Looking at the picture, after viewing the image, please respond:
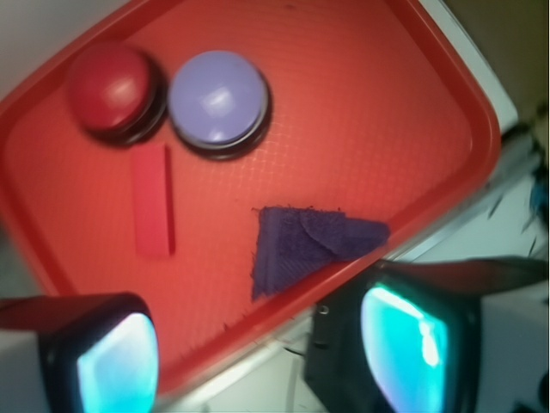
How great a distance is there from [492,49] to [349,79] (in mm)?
151

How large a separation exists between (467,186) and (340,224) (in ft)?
0.416

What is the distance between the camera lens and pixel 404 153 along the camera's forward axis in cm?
25.2

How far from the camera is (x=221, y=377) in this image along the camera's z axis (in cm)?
25.2

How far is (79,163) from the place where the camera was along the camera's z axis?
261 mm

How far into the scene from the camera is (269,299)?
0.824 feet

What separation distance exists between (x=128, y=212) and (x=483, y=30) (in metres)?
0.382

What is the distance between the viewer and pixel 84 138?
261 mm

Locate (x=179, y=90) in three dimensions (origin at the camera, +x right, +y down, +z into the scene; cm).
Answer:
(-6.4, -9.3, 21.7)

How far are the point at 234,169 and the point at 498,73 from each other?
11.00 inches

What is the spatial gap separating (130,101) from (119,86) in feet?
0.049

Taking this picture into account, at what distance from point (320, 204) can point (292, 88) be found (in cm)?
10.8

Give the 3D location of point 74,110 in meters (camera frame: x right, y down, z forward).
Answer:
(-0.156, -0.084, 0.227)

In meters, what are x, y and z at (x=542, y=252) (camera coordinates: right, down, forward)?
(0.277, 0.041, 0.249)

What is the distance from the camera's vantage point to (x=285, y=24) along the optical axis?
0.256 metres

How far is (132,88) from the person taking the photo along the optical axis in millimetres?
223

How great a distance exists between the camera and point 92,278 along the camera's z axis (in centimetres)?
25.9

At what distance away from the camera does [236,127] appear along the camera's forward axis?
0.219 meters
